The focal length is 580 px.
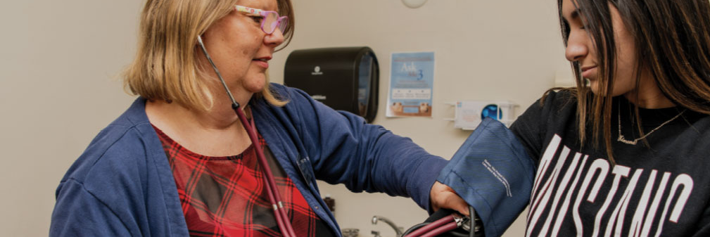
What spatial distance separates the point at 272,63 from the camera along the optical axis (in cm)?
273

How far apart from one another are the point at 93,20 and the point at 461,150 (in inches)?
59.3

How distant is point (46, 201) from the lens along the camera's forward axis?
6.04ft

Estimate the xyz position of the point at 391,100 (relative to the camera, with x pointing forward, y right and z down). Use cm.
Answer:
(240, 15, -7)

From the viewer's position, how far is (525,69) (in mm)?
2096

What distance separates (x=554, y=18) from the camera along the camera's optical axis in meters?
2.05

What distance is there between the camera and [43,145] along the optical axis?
72.0 inches

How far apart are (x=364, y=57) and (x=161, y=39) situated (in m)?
1.40

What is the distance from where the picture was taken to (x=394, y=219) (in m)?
2.37

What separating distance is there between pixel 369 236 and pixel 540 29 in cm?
108

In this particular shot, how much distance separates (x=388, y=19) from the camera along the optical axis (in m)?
2.40

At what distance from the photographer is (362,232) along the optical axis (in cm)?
245

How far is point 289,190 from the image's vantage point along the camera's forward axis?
107 centimetres

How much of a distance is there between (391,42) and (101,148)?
164 centimetres

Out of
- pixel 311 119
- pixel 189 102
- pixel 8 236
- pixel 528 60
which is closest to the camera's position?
pixel 189 102

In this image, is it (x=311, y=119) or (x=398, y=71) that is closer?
(x=311, y=119)

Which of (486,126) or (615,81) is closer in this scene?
(615,81)

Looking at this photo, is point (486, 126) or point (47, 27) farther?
point (47, 27)

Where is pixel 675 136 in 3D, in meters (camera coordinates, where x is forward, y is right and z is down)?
(0.80, 0.45, 0.02)

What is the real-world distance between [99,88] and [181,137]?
120 centimetres

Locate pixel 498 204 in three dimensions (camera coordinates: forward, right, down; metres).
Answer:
(0.96, 0.24, 0.14)

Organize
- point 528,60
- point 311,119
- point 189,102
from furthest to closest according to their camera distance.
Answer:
1. point 528,60
2. point 311,119
3. point 189,102

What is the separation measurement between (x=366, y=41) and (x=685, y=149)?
177 centimetres
